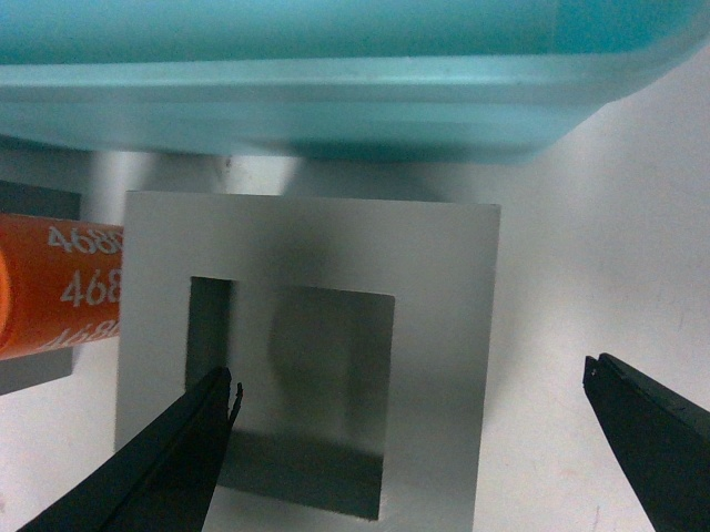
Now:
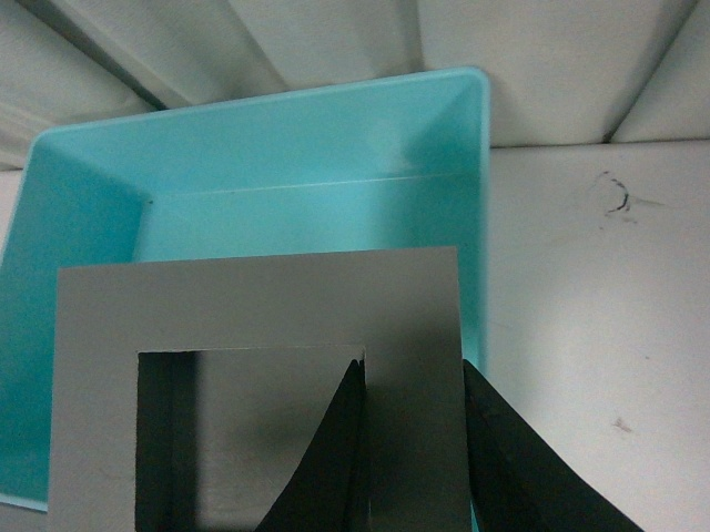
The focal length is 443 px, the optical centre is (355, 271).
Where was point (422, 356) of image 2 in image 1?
moved
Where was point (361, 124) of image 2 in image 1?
out of view
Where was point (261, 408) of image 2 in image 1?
moved
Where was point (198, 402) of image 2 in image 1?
moved
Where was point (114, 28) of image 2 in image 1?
out of view
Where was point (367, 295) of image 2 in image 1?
moved
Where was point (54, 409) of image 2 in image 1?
moved
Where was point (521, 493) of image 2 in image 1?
on the gripper
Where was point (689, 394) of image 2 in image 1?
out of view
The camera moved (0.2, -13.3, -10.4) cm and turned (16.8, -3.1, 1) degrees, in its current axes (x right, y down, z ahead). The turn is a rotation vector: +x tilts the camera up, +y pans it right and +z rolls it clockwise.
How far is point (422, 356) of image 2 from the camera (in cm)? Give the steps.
In image 1: it moved, so can't triangulate
Depth by eye ≈ 8.9 cm
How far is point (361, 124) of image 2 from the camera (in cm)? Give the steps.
In image 1: out of view, so can't triangulate
Depth by eye ≈ 27.4 cm
